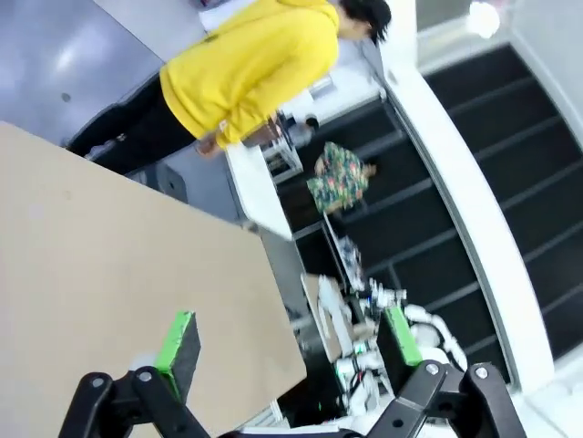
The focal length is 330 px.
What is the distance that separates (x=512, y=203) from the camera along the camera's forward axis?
3819 mm

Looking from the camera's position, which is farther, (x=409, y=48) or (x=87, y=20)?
(x=409, y=48)

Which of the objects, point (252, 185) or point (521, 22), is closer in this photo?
point (252, 185)

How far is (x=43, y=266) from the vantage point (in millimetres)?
395

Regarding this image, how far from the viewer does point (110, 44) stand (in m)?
2.280

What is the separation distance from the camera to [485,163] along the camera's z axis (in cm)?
402.6

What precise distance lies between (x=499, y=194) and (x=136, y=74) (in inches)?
180.23

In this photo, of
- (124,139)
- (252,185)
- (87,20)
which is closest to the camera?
(124,139)

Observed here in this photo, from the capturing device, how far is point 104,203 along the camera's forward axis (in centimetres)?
58.2

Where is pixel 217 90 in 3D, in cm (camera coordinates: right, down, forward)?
(-25.4, -46.1, 106.2)

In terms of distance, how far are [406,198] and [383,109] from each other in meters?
1.463

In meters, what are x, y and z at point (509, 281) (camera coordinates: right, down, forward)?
(2.912, 0.759, 3.677)

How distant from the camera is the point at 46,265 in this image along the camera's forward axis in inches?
15.85

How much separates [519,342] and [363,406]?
2930 mm

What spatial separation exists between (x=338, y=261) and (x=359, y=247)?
682mm

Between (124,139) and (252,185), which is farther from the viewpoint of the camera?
(252,185)

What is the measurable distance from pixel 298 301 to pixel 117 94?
2.077 meters

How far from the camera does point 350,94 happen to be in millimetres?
4677

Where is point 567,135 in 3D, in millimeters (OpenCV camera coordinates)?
(4174, -1338, 3594)

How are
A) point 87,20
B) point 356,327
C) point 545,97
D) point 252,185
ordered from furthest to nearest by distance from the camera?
point 545,97
point 356,327
point 87,20
point 252,185

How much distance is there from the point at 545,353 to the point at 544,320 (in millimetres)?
467

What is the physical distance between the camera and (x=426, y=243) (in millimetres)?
4348

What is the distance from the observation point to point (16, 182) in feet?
1.274
